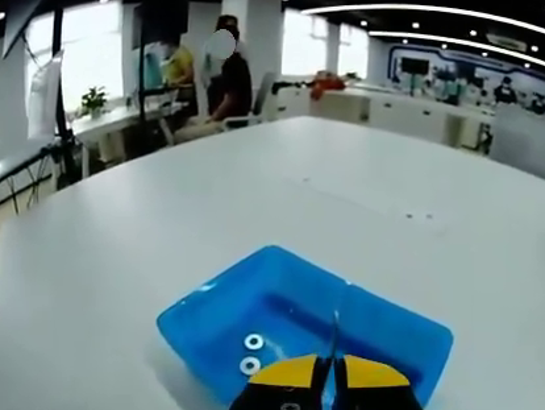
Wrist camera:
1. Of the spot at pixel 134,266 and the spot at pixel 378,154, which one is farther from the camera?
The spot at pixel 378,154.
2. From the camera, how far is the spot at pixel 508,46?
124.0 inches.
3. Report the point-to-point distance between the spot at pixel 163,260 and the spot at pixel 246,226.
4.7 inches.
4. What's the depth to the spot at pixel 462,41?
152.7 inches.
